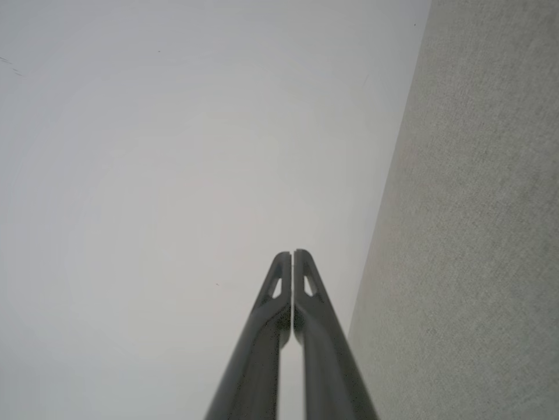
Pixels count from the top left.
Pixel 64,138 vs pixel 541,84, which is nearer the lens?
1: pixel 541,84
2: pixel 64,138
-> 1: pixel 541,84
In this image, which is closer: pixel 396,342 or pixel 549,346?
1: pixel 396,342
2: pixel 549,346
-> 2: pixel 549,346
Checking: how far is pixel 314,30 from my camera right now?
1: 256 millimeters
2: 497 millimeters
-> 2: 497 millimeters
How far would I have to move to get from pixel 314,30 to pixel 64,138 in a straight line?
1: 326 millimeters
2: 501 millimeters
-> 2: 501 millimeters
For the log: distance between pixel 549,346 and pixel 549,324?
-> 12 millimeters
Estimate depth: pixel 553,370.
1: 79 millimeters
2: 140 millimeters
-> 2: 140 millimeters
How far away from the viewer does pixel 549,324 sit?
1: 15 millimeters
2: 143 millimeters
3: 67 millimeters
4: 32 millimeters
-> 2: 143 millimeters
